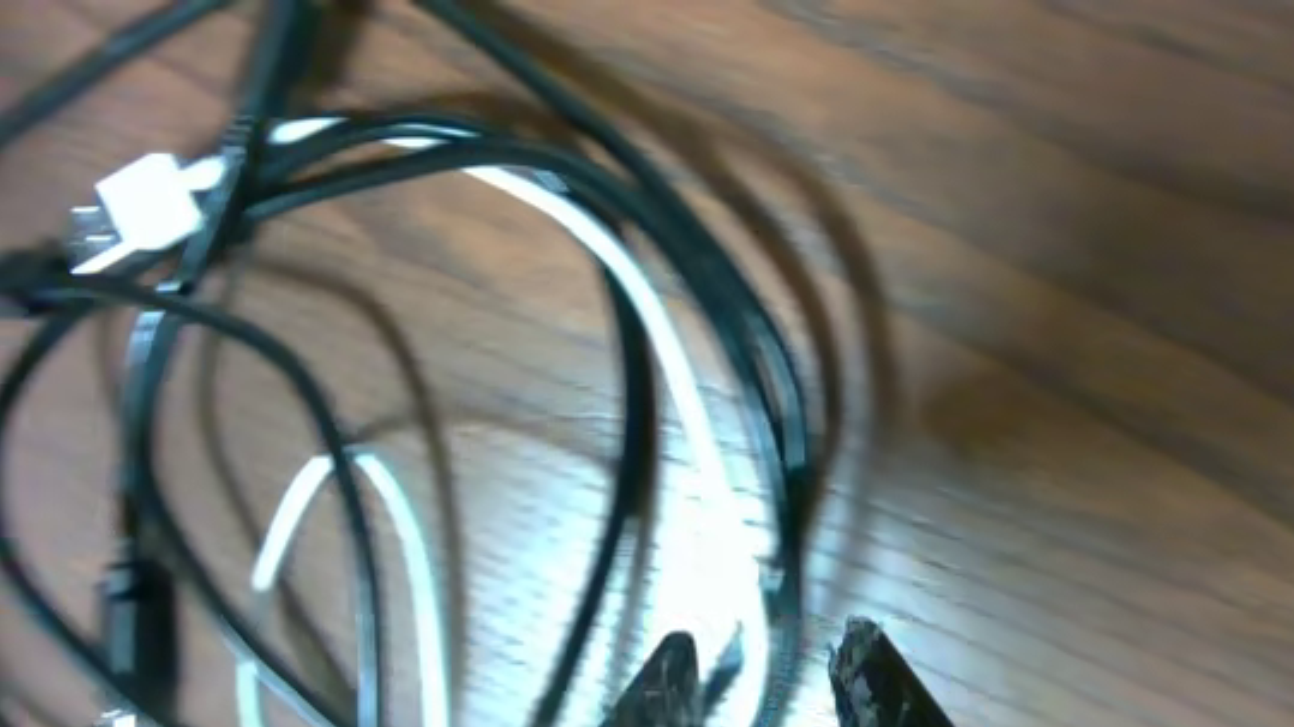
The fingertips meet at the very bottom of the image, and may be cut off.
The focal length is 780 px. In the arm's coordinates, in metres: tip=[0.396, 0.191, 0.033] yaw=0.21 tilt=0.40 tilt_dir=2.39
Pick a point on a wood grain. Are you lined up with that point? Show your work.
Wood grain: pixel (1119, 226)
Where the gripper would land: (806, 608)
Gap right in the image ~ 0.046 m
Gap up in the image ~ 0.062 m
Image right, in the arm's axes = (cos(yaw), sin(yaw)) = (cos(0.21), sin(0.21)) = (0.978, 0.208)
Image up, in the arm's axes = (-sin(yaw), cos(yaw)) = (-0.208, 0.978)
Move = gap right * image right + gap up * image up = 0.046 * (0.978, 0.208) + 0.062 * (-0.208, 0.978) = (0.032, 0.070) m
Goal = tip + move = (0.396, 0.191) + (0.032, 0.070) = (0.428, 0.261) m
Distance to move = sqrt(0.032**2 + 0.070**2) = 0.077 m
Lined up (within 0.02 m)? 0.077 >= 0.02, so no
